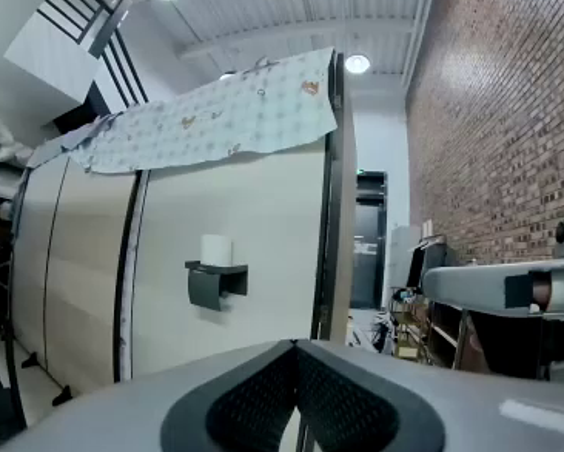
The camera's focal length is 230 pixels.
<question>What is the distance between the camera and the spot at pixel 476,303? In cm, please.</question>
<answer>~10.4 cm</answer>
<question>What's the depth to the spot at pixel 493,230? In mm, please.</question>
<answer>~1742 mm</answer>
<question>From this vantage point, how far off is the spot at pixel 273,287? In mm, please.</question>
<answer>~649 mm</answer>
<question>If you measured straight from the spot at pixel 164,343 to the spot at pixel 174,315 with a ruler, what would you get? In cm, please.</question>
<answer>~14.6 cm</answer>
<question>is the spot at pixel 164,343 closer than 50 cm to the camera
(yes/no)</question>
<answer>no</answer>
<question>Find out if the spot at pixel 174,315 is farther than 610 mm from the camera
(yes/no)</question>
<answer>yes</answer>
